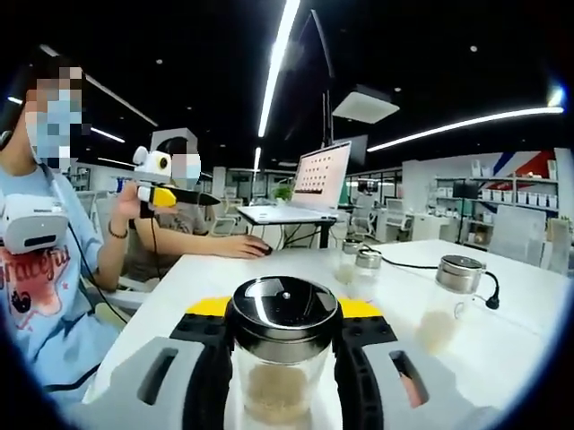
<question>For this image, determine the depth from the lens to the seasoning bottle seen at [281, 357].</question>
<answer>~6.9 centimetres</answer>
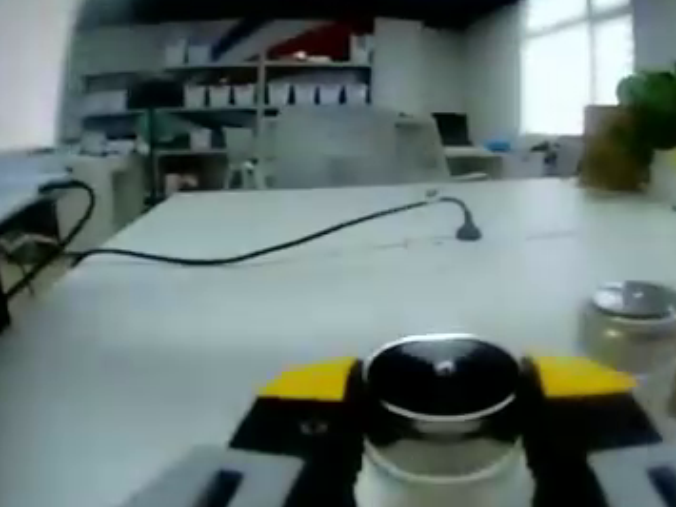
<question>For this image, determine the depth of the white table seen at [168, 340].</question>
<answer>~29.6 centimetres</answer>
